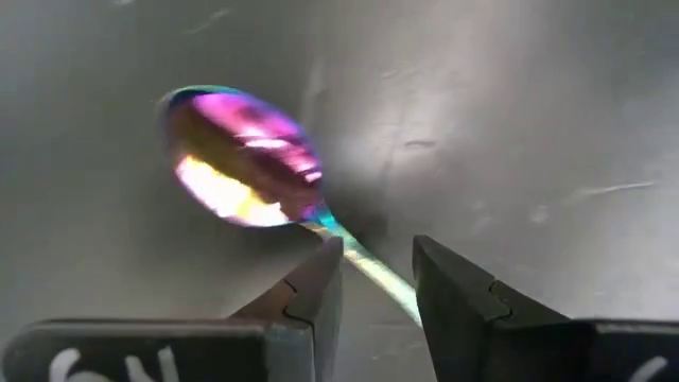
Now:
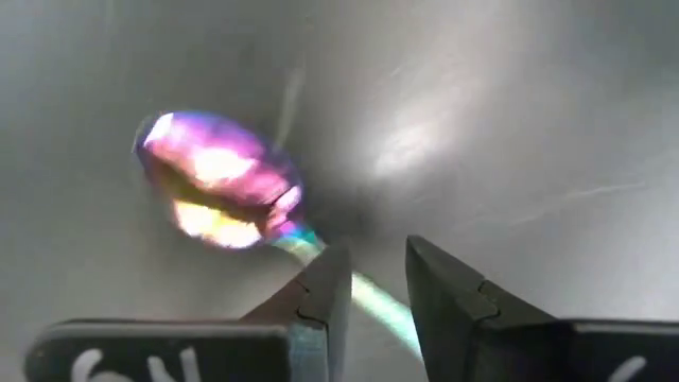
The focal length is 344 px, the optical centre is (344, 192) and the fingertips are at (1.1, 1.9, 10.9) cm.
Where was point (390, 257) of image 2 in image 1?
[400, 256]
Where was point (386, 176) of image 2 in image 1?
[395, 175]
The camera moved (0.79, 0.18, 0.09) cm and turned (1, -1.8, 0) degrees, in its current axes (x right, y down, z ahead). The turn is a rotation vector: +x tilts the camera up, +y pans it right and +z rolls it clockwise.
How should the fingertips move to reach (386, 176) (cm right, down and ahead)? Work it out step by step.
Same point in image 1: (395, 175)
Lens distortion: small
With the camera's turn undone = (395, 175) rotated by (-1, 1.8, 0) degrees = (406, 181)
Disparity in x = 406 - 386 = 20 px
Pixels from centre = 406 - 344 = 62 px
Depth = (focal length × move right - pixels from centre × move ahead) / disparity = (344 × 0.79 - 62 × 0.09) / 20 = (271.76 - 5.58) / 20 = 266.18 / 20 = 13.3 cm
Right of the camera = (x - centre x) × depth / focal length = (386 - 344) × 13.3 / 344 = 1.6 cm
Down from the camera = (y - centre y) × depth / focal length = (176 - 192) × 13.3 / 344 = -0.6 cm
Offset = (right, down, depth) - fingertips = (1.6, -0.6, 13.3) - (1.1, 1.9, 10.9) = (0.5, -2.5, 2.4) cm
Is that point where the fingertips would close? no
